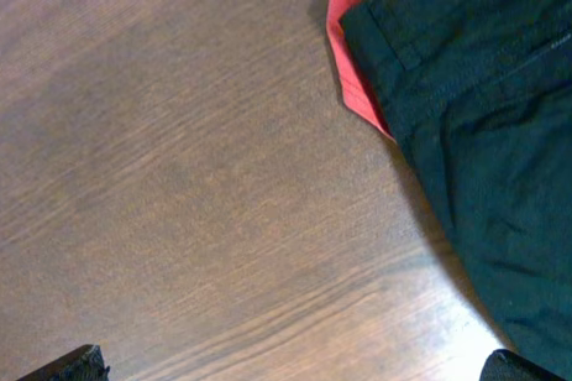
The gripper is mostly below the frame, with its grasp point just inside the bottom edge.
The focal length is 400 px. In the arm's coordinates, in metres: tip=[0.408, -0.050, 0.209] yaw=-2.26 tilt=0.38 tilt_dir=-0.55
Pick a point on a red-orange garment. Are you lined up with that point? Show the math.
Red-orange garment: at (358, 97)
Going straight down, the gripper lands at: (309, 250)
Gap right in the image ≈ 0.035 m
Gap up in the image ≈ 0.115 m
Image right, in the arm's axes = (cos(yaw), sin(yaw)) = (cos(-2.26), sin(-2.26)) = (-0.636, -0.772)
Image up, in the arm's axes = (-sin(yaw), cos(yaw)) = (0.772, -0.636)
Move = gap right · image right + gap up · image up = 0.035 · (-0.636, -0.772) + 0.115 · (0.772, -0.636) = (0.067, -0.100) m
Target = tip + move = (0.408, -0.050) + (0.067, -0.100) = (0.475, -0.150) m
Distance to move = √(0.067² + (-0.100)²) = 0.120 m
Lined up (within 0.02 m)? 0.120 ≥ 0.02, so no
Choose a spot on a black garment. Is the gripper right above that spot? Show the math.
Black garment: at (534, 88)
Going straight down, the gripper lands at: (309, 250)
Gap right in the image ≈ 0.145 m
Gap up in the image ≈ 0.112 m
Image right, in the arm's axes = (cos(yaw), sin(yaw)) = (cos(-2.26), sin(-2.26)) = (-0.636, -0.772)
Image up, in the arm's axes = (-sin(yaw), cos(yaw)) = (0.772, -0.636)
Move = gap right · image right + gap up · image up = 0.145 · (-0.636, -0.772) + 0.112 · (0.772, -0.636) = (-0.006, -0.183) m
Target = tip + move = (0.408, -0.050) + (-0.006, -0.183) = (0.402, -0.233) m
Distance to move = √((-0.006)² + (-0.183)²) = 0.183 m
Lined up (within 0.02 m)? 0.183 ≥ 0.02, so no
